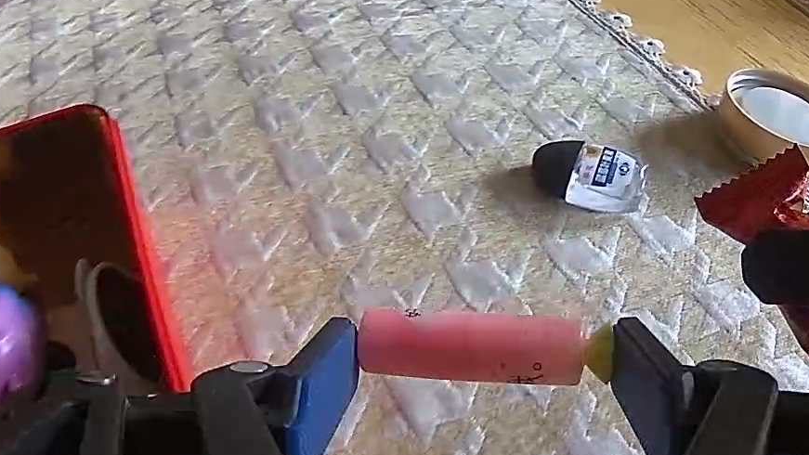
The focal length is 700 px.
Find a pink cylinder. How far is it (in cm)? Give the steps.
Position in the image: (463, 345)
Endpoints: (468, 379), (472, 312)
Size in pixels = sqrt((472 - 468)**2 + (379 - 312)**2) = 67 px
Physical size ~ 1.5 cm
Depth = focal length * physical size / size in pixels = 700 * 1.5 / 67 = 15.7 cm
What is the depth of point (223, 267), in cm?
27.1
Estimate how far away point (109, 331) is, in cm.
19.3
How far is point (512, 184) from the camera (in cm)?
32.4
